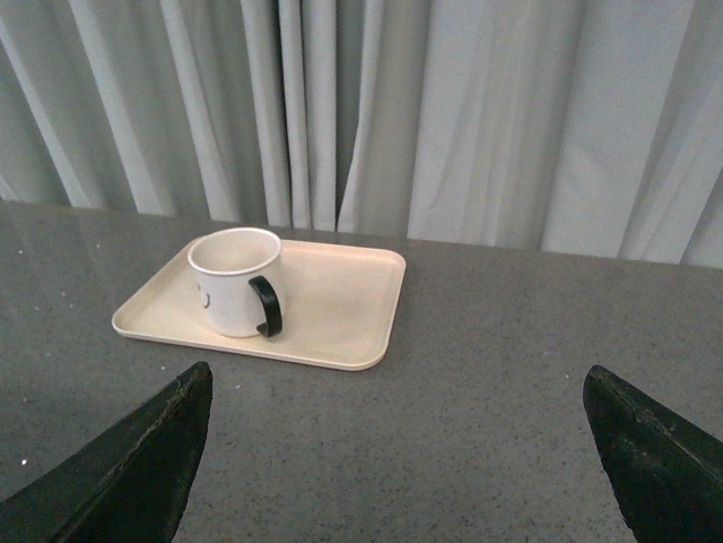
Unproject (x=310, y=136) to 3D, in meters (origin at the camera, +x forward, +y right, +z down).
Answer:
(0.617, -0.071, -0.193)

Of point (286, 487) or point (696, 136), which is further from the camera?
point (696, 136)

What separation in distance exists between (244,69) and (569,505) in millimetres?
617

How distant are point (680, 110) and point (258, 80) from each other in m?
0.499

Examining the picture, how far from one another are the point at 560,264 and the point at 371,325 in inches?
11.59

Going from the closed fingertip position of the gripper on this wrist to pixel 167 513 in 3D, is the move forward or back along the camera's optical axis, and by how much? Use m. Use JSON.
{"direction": "back", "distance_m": 0.019}

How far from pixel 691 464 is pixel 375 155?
0.599 meters

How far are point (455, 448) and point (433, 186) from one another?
360 millimetres

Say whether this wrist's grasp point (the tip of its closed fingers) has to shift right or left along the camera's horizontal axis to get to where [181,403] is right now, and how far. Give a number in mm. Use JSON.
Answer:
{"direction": "left", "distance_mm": 41}

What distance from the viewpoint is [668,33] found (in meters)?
0.450

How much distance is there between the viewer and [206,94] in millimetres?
618

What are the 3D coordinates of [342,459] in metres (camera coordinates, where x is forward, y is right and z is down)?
(0.360, -0.015, 0.147)

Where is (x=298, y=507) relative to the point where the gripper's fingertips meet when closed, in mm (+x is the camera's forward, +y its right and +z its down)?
(227, -54, 146)

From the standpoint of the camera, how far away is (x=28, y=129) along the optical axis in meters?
0.750

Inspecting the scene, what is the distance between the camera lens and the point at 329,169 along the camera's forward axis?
0.637 meters

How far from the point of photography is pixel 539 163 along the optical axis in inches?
23.55

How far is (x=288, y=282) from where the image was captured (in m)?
0.572

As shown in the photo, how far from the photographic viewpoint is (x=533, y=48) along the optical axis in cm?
50.7

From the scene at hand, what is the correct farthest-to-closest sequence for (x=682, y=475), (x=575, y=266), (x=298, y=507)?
(x=575, y=266) > (x=298, y=507) > (x=682, y=475)

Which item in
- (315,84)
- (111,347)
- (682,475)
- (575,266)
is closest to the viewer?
(682,475)

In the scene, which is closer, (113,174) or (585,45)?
(585,45)

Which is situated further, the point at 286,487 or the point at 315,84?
the point at 315,84

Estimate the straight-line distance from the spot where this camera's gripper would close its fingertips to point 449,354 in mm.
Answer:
376

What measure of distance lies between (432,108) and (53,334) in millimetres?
512

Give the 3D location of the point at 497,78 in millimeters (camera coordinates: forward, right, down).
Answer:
(520, 158, -230)

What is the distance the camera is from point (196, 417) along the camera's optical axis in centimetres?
8.9

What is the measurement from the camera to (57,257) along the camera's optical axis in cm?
64.0
